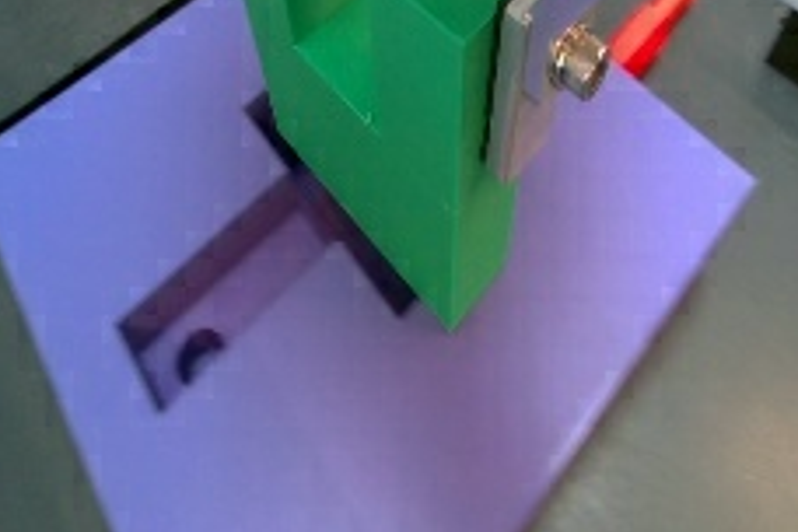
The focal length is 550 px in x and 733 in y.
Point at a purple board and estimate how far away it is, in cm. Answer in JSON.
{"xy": [351, 470], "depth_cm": 17.0}
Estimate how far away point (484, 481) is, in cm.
16.8
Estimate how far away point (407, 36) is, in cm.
12.4
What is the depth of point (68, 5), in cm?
31.2
